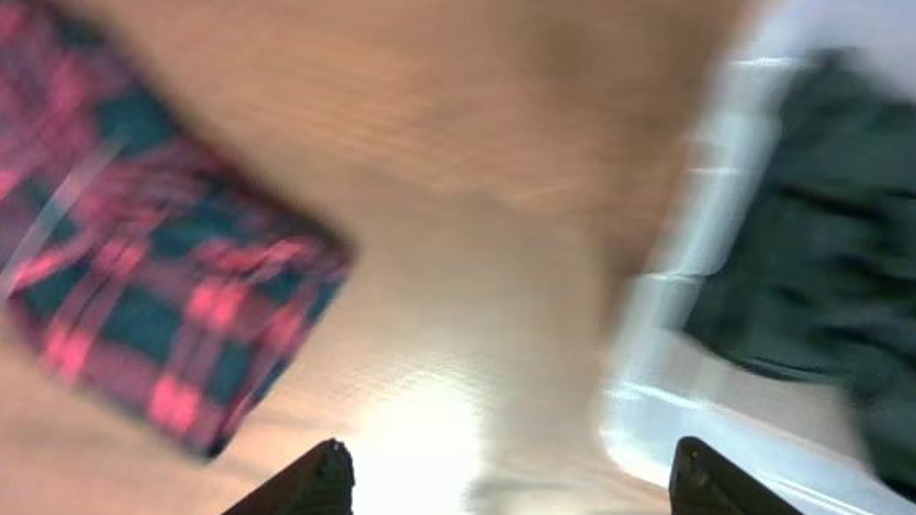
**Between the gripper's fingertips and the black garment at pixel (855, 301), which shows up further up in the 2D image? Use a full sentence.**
In the 2D image, the black garment at pixel (855, 301) appears further up.

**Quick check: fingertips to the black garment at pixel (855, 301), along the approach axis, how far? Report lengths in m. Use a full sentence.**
To be level with the black garment at pixel (855, 301), the gripper must still advance 0.217 m.

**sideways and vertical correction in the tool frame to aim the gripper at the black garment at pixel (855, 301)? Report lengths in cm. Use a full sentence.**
It's 22.4 cm right and 8.3 cm down in the gripper's frame.

